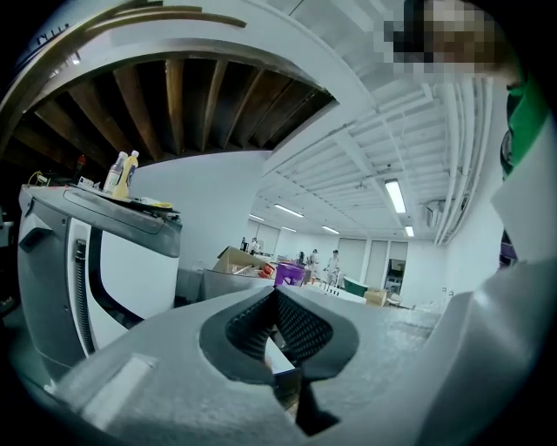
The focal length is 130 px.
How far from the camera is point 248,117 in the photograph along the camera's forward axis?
3.679ft

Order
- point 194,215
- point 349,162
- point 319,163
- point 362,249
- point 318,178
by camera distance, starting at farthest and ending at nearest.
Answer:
1. point 362,249
2. point 318,178
3. point 319,163
4. point 349,162
5. point 194,215

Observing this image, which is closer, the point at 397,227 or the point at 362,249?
the point at 397,227

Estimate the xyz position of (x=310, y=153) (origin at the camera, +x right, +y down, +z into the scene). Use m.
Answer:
(0.563, -1.046, 1.925)

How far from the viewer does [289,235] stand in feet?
18.85

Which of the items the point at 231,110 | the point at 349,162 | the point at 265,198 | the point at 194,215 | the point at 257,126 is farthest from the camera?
the point at 265,198

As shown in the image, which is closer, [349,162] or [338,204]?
[349,162]

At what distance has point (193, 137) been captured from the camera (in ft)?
3.65

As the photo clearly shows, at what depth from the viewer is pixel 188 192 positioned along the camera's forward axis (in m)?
1.35

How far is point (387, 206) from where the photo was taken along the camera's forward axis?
7.364 ft

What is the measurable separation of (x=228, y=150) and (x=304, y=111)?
3.432ft

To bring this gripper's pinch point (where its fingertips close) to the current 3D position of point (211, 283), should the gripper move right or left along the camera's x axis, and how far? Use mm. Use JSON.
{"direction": "left", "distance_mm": 310}

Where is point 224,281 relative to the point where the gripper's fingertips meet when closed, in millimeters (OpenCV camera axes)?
(-272, 278, 523)

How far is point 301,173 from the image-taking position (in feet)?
8.28

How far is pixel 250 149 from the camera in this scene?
1719 mm

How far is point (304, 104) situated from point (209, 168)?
4.307 ft

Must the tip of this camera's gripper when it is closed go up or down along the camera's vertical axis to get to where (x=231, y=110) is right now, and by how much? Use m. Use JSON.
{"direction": "up", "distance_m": 0.998}

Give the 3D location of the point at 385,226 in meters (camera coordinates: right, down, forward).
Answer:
(3.645, 0.252, 3.590)

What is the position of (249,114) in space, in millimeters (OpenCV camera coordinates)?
(-253, -1043, 1089)

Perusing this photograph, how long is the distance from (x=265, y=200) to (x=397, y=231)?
458.0 centimetres

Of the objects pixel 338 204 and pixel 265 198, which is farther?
pixel 265 198

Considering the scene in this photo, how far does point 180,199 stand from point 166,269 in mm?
1238

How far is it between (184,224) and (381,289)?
568.4cm

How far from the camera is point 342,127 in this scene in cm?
108.9

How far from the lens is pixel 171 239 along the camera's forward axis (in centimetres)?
41.0

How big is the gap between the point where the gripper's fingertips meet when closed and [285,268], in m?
0.58

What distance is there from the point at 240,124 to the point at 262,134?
1.181ft
